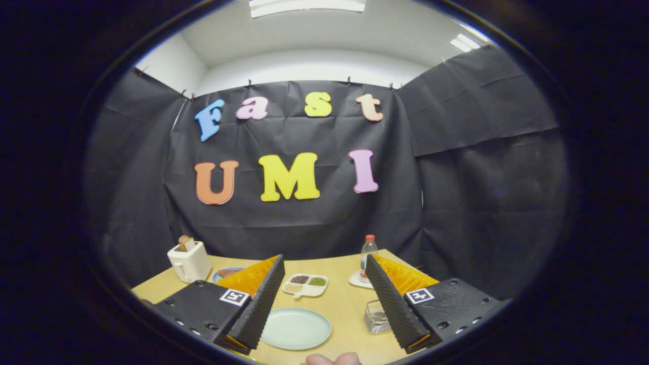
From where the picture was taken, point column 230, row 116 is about 34.1 inches away.
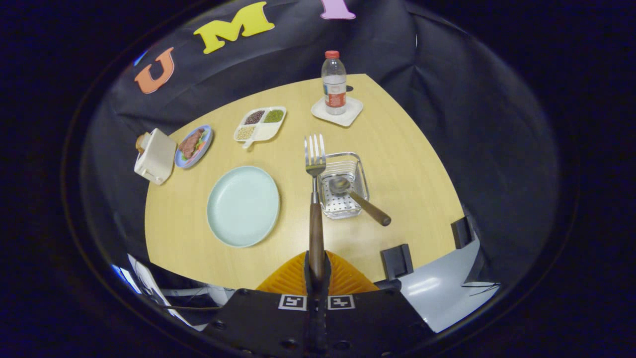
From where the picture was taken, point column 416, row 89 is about 25.5 inches away.
